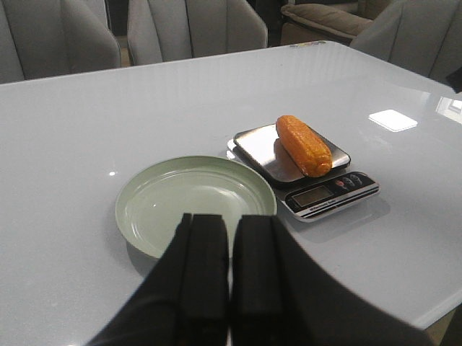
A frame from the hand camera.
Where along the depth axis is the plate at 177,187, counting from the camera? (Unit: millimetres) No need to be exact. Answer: Approximately 496 mm
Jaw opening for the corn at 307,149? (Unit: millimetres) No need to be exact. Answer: Approximately 46 mm
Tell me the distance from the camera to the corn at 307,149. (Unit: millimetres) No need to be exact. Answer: Approximately 468 mm
